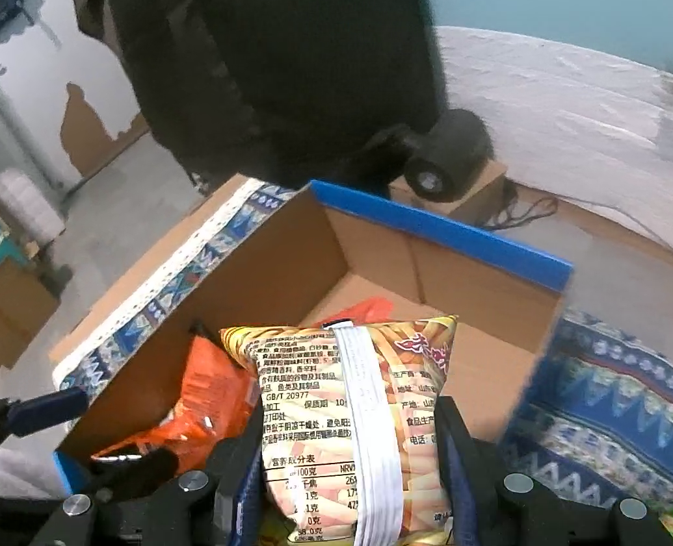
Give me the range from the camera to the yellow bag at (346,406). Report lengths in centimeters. 9.7
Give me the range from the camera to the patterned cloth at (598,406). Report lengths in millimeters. 225
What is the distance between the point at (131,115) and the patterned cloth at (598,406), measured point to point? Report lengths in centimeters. 263.0
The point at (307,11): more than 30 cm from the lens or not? yes
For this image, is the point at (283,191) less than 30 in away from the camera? yes
